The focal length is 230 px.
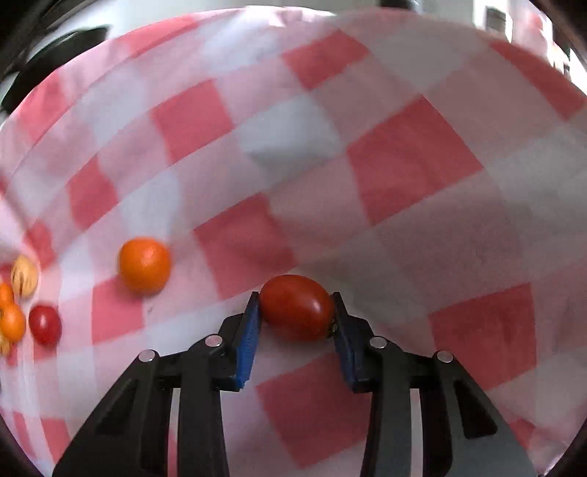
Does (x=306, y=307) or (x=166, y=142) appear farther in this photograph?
(x=166, y=142)

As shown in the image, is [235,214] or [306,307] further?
[235,214]

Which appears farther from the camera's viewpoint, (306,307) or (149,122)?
(149,122)

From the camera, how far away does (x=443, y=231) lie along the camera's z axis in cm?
7.6

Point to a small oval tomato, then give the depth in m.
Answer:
(296, 307), 0.099 m

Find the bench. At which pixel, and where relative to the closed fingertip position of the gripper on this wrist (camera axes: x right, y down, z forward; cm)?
(415, 165), offset (5.1, -7.0, -4.7)

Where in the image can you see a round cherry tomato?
(45, 325)

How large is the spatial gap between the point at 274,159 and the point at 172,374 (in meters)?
0.119

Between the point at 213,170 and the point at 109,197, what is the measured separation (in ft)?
0.313

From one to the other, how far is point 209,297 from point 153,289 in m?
0.035

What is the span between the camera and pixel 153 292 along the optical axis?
118mm

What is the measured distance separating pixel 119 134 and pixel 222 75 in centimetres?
8.8

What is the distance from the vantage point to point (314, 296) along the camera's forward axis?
0.335ft

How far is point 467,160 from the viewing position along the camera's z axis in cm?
6.5

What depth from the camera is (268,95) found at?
12.7 cm

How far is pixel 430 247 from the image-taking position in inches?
3.21

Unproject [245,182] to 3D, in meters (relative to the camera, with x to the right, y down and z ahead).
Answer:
(-0.029, -0.037, 0.131)

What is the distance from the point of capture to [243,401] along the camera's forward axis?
0.282ft

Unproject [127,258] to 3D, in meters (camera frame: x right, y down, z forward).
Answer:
(-0.092, 0.008, 0.100)

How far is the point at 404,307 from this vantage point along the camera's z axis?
100 mm
